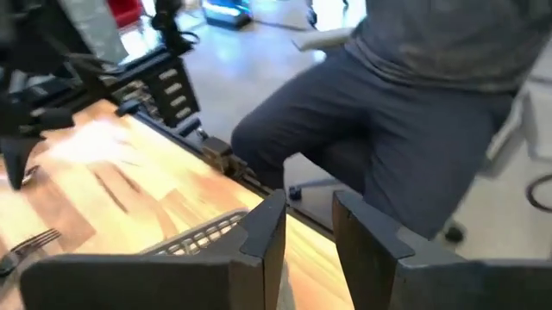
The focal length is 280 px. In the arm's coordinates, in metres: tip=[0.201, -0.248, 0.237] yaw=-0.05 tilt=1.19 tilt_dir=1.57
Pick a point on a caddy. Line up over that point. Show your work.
Caddy: pixel (199, 237)
Where the gripper would land: below the picture
Gap right in the picture ~ -0.101 m
Gap up in the picture ~ 0.073 m
Picture right, in the arm's axes = (cos(yaw), sin(yaw)) = (cos(-0.05), sin(-0.05)) = (0.999, -0.050)
Picture up, in the arm's axes = (-sin(yaw), cos(yaw)) = (0.050, 0.999)
Move = gap right * picture right + gap up * picture up = -0.101 * (0.999, -0.050) + 0.073 * (0.050, 0.999) = (-0.097, 0.078) m
Target = tip + move = (0.201, -0.248) + (-0.097, 0.078) = (0.104, -0.170) m
Distance to move = sqrt((-0.097)**2 + 0.078**2) = 0.124 m
Lined up before moving (within 0.02 m)? 0.124 >= 0.02, so no
